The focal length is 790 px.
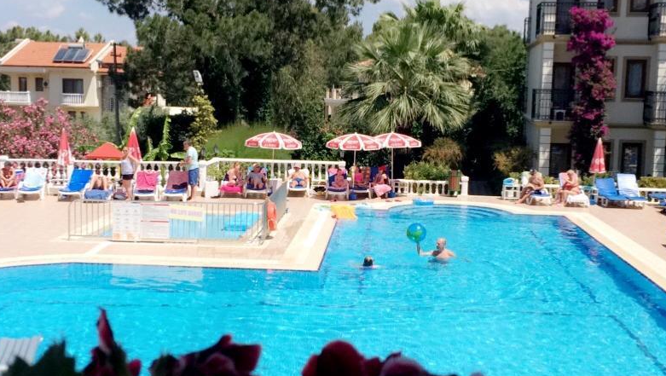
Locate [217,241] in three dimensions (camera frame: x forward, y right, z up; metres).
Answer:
(17.08, -2.51, -1.16)

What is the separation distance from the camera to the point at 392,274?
1582 cm

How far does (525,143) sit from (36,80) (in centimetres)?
3795

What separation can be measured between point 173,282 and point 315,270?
105 inches

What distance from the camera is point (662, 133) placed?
28476 mm

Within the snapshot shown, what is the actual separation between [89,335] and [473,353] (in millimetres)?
5673

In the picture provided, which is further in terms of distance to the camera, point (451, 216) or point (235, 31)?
point (235, 31)

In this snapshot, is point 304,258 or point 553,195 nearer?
point 304,258

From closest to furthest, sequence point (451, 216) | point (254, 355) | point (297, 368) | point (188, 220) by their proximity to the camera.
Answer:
point (254, 355) < point (297, 368) < point (188, 220) < point (451, 216)

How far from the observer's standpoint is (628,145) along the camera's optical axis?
29.8m

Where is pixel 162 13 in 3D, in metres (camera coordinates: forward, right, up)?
(32.87, -7.10, 7.28)

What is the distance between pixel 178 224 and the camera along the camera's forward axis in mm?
17481

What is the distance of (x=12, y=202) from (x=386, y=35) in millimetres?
14317

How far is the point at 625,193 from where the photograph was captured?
80.4 ft

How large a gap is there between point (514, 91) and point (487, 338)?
22.3 metres

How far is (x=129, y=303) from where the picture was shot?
1326 centimetres

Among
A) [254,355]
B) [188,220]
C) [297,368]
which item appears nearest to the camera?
[254,355]

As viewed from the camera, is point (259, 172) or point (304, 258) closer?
point (304, 258)

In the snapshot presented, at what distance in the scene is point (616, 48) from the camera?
96.3ft

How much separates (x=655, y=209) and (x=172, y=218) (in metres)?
15.1

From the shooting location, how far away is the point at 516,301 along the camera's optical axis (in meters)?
14.0

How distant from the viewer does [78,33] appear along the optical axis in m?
76.0

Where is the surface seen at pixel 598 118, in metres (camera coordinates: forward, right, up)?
(27.31, 9.07, 2.39)
